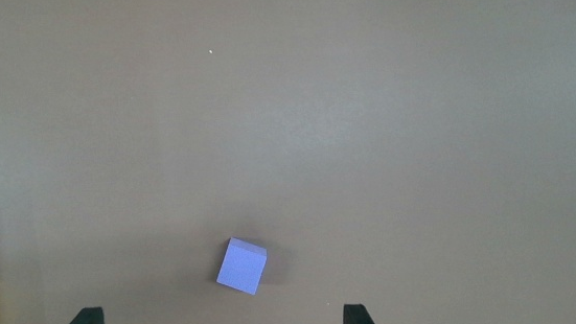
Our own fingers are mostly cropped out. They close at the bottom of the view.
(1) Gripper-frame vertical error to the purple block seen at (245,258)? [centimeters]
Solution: 12.7 down
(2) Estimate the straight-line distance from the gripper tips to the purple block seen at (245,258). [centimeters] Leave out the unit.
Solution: 43.9
